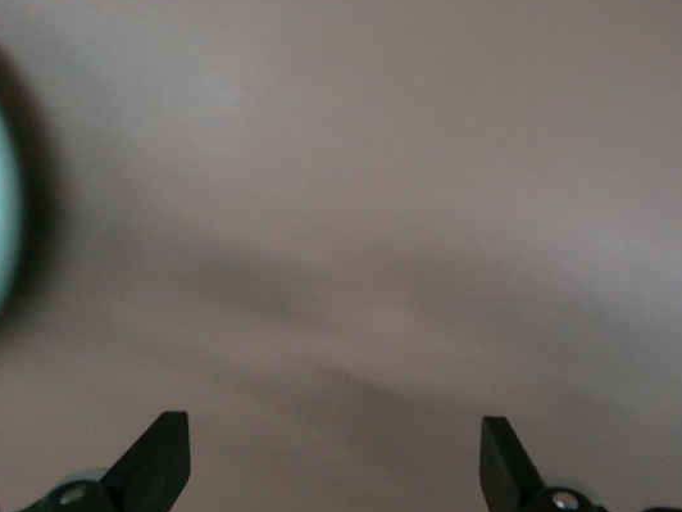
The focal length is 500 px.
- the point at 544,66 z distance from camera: 23 cm
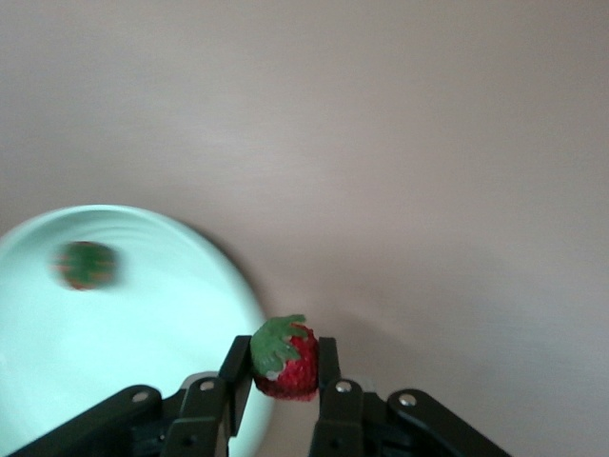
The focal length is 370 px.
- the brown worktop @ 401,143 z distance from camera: 23 cm
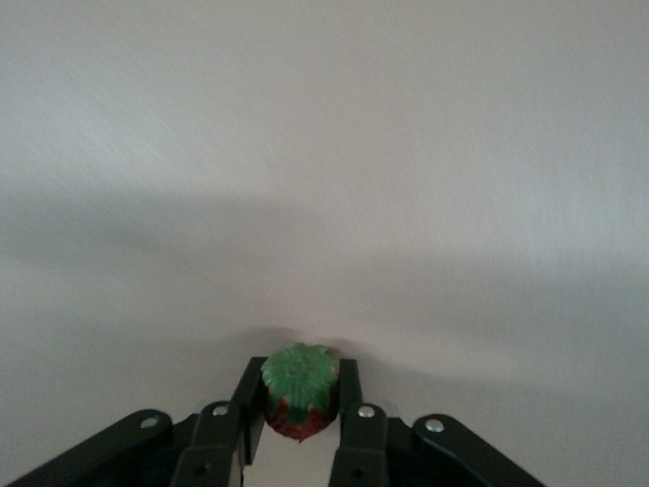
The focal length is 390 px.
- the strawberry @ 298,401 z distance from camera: 13 cm
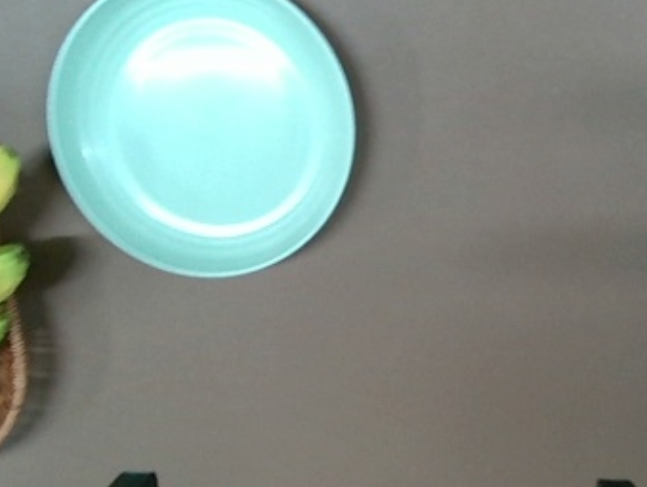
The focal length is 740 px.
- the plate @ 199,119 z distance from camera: 51 cm
